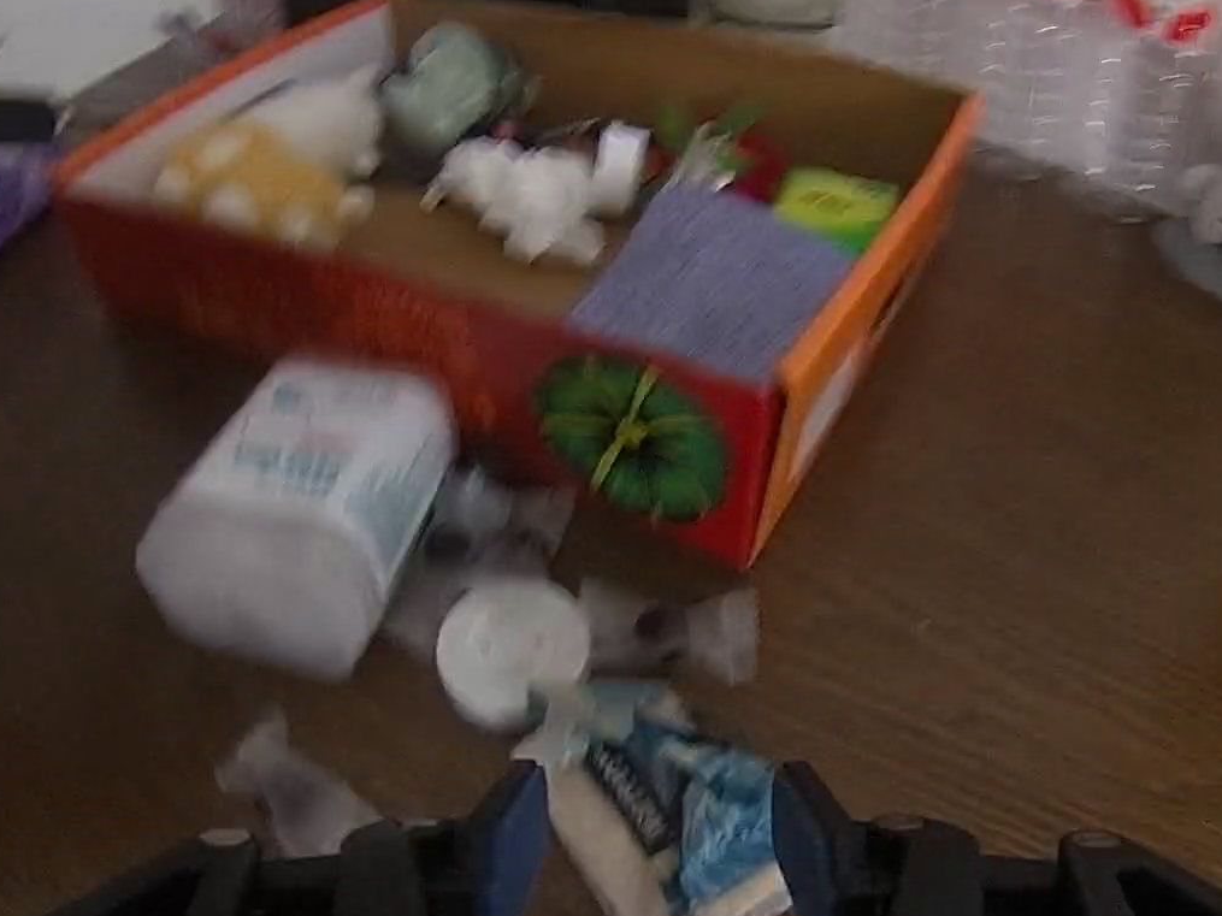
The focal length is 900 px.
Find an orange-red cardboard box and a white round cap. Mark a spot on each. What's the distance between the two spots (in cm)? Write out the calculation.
Orange-red cardboard box: pixel (702, 454), depth ≈ 22.4 cm
White round cap: pixel (514, 638), depth ≈ 22.9 cm
Gap in the image plane ≈ 6.7 cm
Depth gap = 22.9 - 22.4 = 0.5 cm
Distance = √(gap in the image plane² + depth gap²) = √(6.7² + 0.5²) = 6.7 cm
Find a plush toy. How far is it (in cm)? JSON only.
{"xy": [273, 171], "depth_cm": 31.4}
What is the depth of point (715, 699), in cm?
23.0
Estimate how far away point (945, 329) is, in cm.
33.1
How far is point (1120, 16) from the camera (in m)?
0.322
